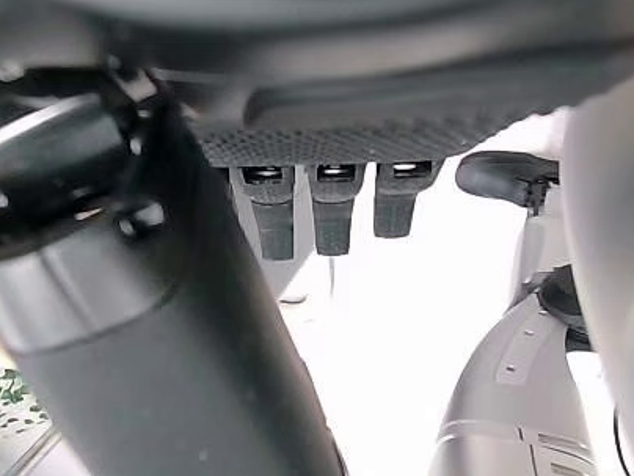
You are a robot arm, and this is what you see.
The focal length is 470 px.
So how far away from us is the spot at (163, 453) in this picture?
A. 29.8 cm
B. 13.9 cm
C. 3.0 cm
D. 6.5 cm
D.

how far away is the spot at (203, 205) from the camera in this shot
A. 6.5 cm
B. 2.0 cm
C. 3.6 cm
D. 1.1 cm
A.

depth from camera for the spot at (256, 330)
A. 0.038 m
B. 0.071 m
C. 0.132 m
B.

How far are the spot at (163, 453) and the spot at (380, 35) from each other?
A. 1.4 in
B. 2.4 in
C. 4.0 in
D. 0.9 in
B.

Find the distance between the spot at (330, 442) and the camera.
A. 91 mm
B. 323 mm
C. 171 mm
A.

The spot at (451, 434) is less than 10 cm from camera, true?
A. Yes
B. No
B.

